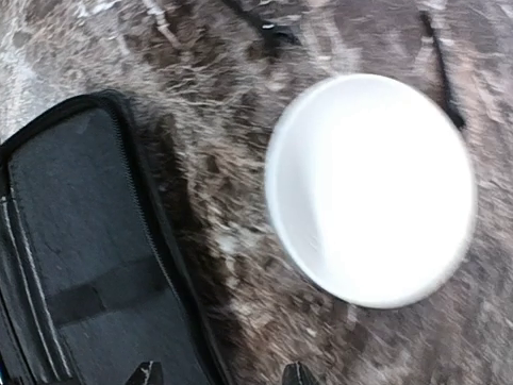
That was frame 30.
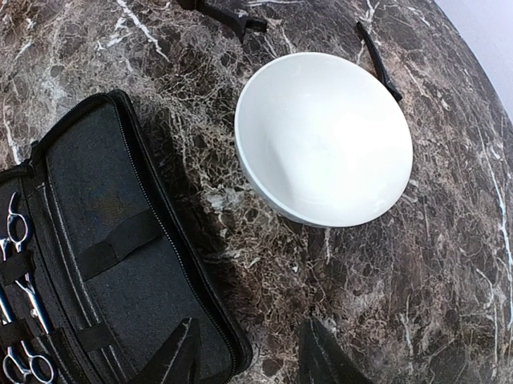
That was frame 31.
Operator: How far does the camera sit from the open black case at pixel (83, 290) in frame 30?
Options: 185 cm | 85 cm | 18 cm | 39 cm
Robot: 18 cm
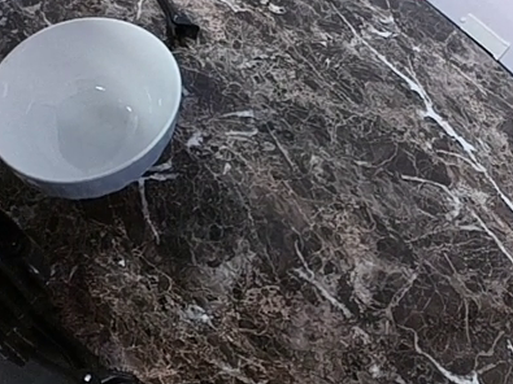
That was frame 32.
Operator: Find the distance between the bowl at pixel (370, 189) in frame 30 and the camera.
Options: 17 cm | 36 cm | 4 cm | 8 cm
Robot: 17 cm
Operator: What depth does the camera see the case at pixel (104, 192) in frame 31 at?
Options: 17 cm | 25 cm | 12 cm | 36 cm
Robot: 17 cm
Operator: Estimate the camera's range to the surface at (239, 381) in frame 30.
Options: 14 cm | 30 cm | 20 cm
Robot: 20 cm
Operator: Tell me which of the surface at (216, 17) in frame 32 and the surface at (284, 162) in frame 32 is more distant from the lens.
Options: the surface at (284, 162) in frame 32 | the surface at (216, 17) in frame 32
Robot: the surface at (216, 17) in frame 32
